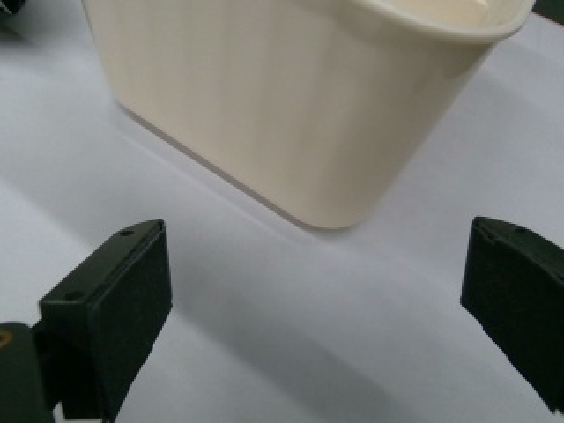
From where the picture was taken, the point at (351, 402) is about 5 in away.
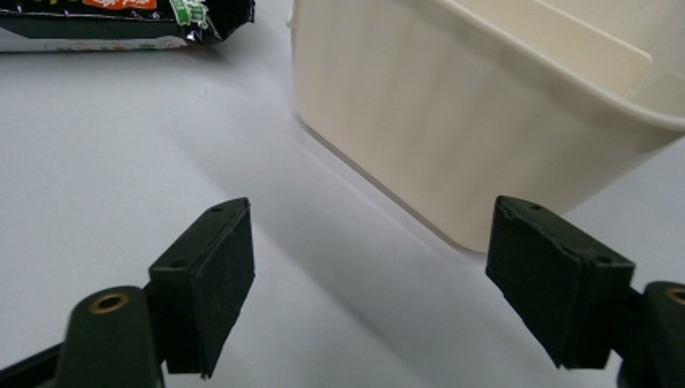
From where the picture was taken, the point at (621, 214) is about 8 in away.
